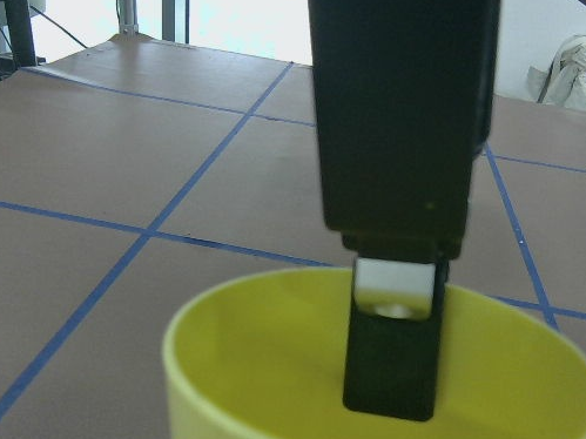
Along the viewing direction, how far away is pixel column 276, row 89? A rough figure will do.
103 cm.
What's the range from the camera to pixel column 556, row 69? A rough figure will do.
187 cm.
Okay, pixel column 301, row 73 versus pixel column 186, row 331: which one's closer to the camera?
Pixel column 186, row 331.
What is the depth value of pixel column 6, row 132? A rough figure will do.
72 cm.
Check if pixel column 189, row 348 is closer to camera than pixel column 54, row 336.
Yes.
